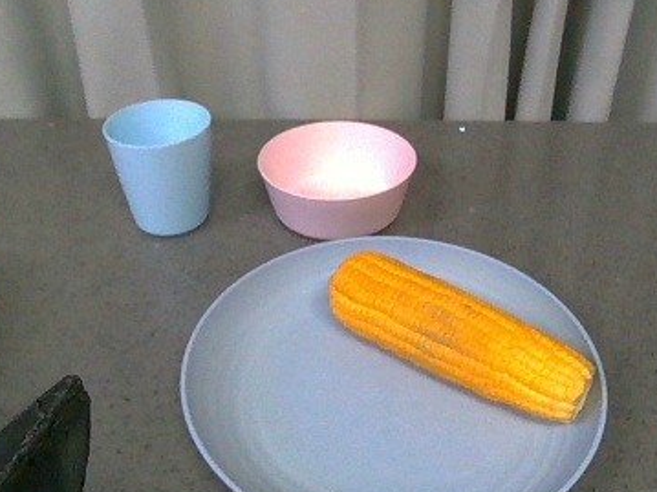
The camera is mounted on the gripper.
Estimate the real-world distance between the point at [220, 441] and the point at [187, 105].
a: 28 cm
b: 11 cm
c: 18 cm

a: 28 cm

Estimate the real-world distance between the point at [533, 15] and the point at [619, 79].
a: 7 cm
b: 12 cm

b: 12 cm

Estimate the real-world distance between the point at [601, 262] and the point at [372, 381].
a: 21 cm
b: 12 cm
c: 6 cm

a: 21 cm

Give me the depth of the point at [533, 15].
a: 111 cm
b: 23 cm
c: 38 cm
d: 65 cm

d: 65 cm

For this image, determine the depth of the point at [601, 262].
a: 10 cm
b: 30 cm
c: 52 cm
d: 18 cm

c: 52 cm

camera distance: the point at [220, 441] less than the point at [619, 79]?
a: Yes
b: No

a: Yes

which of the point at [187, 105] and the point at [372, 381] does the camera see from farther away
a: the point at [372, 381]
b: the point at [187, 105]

b: the point at [187, 105]

